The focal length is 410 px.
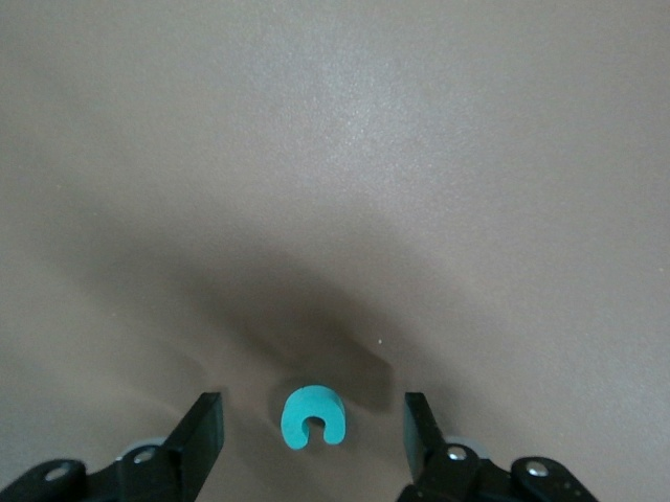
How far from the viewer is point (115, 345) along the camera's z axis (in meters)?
0.16

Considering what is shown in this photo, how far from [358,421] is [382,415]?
1.0cm

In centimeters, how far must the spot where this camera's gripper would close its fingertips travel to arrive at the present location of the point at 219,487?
5.1

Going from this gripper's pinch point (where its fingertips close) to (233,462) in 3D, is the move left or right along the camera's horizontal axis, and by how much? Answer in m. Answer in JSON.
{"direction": "left", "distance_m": 0.032}

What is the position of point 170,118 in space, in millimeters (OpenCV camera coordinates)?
(-61, -50, 147)

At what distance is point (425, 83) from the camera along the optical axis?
0.15 metres

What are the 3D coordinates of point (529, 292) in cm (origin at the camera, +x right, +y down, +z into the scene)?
(7.5, 1.4, 15.8)

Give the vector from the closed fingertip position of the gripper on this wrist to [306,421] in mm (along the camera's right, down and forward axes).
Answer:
(-3, 5, -2)

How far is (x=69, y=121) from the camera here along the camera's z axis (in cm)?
14.6

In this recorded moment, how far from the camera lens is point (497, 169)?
0.15 metres

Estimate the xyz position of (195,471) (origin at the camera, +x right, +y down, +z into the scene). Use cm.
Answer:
(-4.6, 6.9, 12.8)

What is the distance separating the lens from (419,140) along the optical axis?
0.492ft

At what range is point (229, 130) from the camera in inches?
5.83

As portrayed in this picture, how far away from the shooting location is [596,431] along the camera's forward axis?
165 mm

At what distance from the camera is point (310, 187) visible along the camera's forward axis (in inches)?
5.96

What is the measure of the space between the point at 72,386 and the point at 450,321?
151 millimetres

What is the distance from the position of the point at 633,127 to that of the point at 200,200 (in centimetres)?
16.5

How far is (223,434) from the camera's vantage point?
6.32 inches

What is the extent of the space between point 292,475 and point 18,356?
4.63 inches

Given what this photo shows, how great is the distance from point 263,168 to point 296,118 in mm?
22

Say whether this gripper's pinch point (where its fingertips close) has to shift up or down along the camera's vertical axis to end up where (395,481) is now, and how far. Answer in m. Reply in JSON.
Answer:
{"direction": "down", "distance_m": 0.031}

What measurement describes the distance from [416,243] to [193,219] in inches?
3.33
